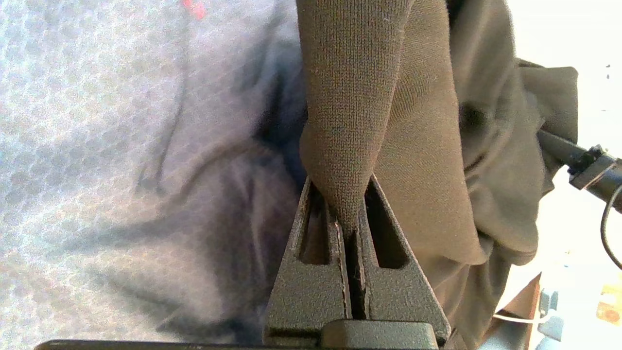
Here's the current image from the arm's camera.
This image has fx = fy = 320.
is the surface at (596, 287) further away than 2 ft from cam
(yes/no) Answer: yes
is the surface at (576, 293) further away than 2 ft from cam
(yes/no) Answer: yes
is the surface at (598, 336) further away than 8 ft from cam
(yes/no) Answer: no
